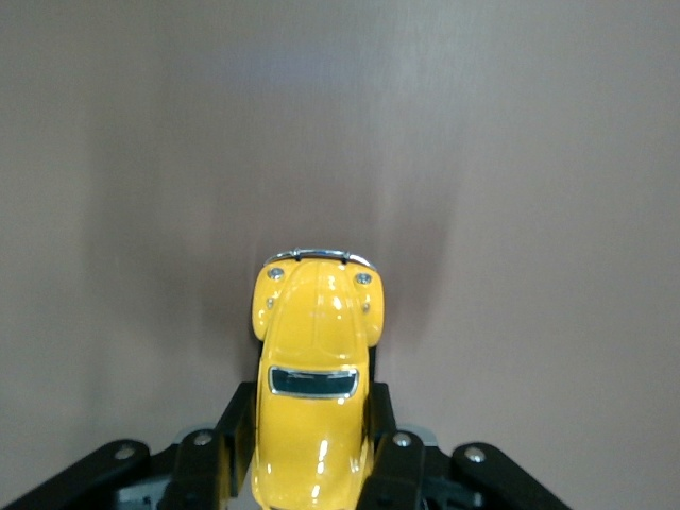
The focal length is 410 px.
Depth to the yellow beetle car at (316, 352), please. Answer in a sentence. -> The distance between the camera and the yellow beetle car at (316, 352) comes out to 13.7 cm.
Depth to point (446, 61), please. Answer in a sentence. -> The distance between the camera and point (446, 61) comes out to 15.0 cm.
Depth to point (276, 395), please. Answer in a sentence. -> The distance between the camera and point (276, 395) comes out to 13.4 cm.
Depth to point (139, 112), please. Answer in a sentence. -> The distance between the camera and point (139, 112) comes out to 14.5 cm.
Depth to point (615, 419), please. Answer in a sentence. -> The distance between the camera and point (615, 419) comes out to 17.3 cm.
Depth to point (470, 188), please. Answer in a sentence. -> The distance between the camera and point (470, 188) comes out to 15.6 cm.
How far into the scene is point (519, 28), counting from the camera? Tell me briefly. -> The camera is separated from point (519, 28) by 15.0 cm.
